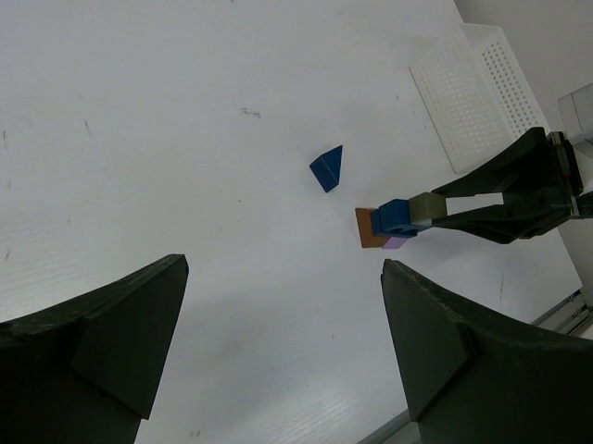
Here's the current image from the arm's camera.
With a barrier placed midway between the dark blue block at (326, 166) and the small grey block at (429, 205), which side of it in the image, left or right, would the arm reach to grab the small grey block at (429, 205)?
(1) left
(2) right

2

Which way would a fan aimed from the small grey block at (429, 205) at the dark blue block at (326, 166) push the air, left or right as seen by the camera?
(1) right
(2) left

2

